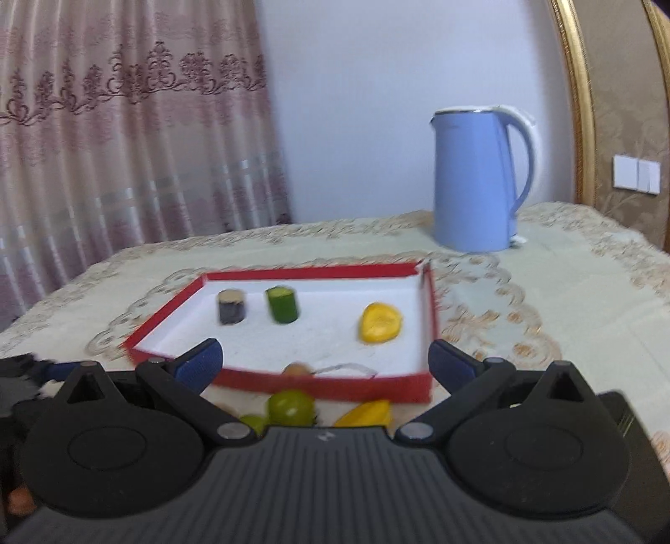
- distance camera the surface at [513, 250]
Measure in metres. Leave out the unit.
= 0.444
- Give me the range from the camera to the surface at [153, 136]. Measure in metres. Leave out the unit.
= 0.969
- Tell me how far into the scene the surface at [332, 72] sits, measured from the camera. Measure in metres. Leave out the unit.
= 1.117
